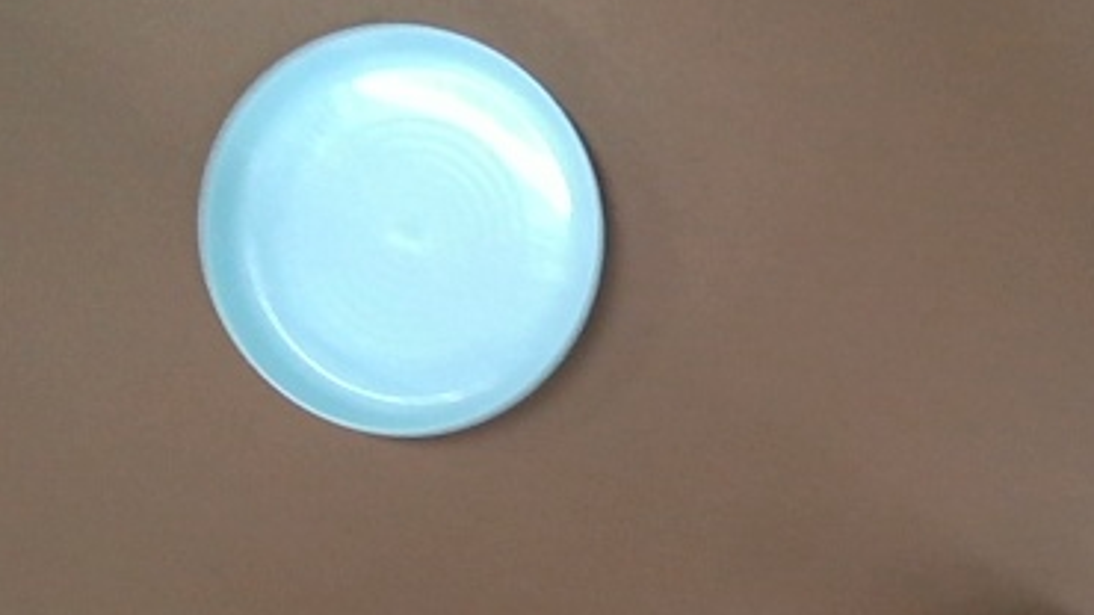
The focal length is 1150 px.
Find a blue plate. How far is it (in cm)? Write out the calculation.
Location: (403, 217)
Endpoints: (400, 28), (400, 436)
Size in pixels = 436 - 28 = 408 px
Physical size ≈ 18.6 cm
Distance = focal length × physical size / size in pixels = 1150 × 18.6 / 408 = 52.4 cm
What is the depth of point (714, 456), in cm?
54.5
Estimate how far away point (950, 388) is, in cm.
53.9
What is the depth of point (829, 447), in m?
0.54
